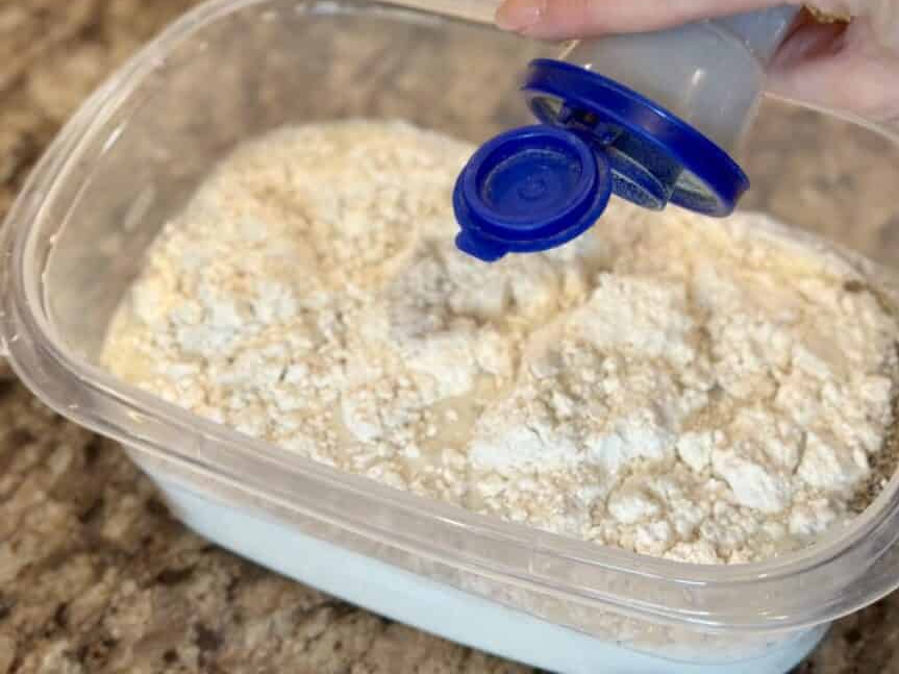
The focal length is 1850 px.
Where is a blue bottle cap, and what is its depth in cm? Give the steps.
Location: (584, 165)
Endpoints: (454, 190), (717, 145)
Size in the image = √((717 - 454)² + (190 - 145)²) = 267 px
Physical size ≈ 6.9 cm
Depth = focal length · physical size / size in the image = 1850 · 6.9 / 267 = 47.8 cm
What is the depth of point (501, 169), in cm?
48.6
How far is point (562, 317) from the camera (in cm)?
53.2
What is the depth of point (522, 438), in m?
0.502
